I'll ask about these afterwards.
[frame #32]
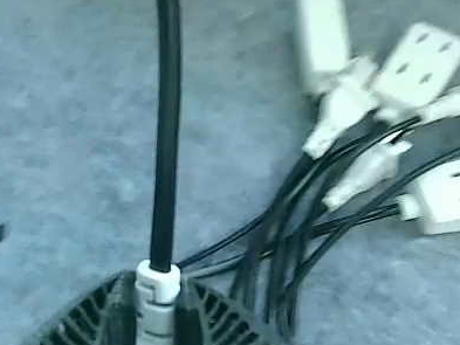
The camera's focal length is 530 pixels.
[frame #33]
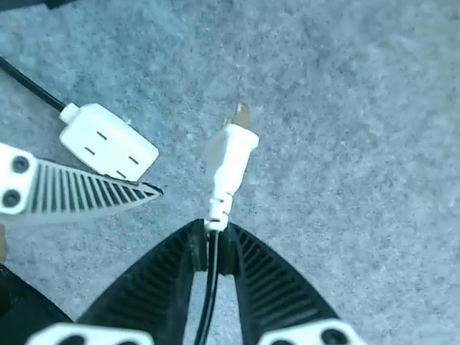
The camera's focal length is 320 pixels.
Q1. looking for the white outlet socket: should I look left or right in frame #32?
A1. right

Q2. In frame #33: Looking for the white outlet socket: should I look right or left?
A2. left

